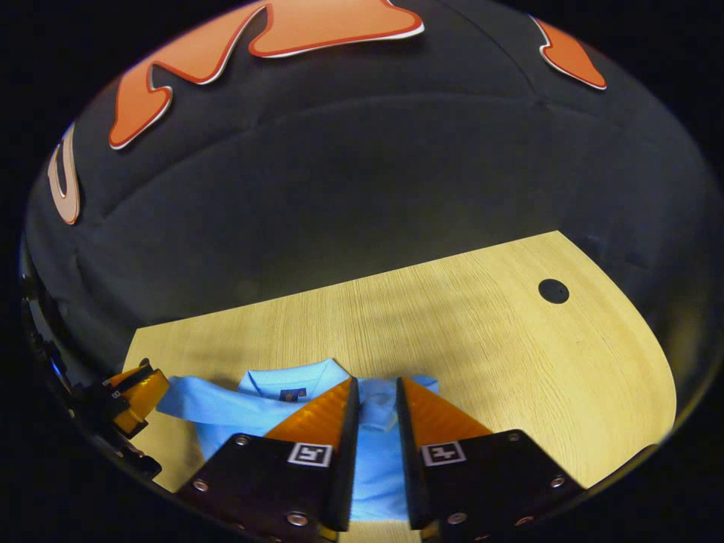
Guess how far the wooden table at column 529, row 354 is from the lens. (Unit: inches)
9 inches
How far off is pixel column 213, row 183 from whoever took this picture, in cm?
22 centimeters
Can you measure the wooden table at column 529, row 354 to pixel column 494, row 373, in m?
0.05 meters
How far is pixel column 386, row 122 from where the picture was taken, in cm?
19 centimeters
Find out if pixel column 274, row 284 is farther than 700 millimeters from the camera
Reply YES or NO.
NO
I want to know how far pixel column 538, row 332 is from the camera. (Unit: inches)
9 inches
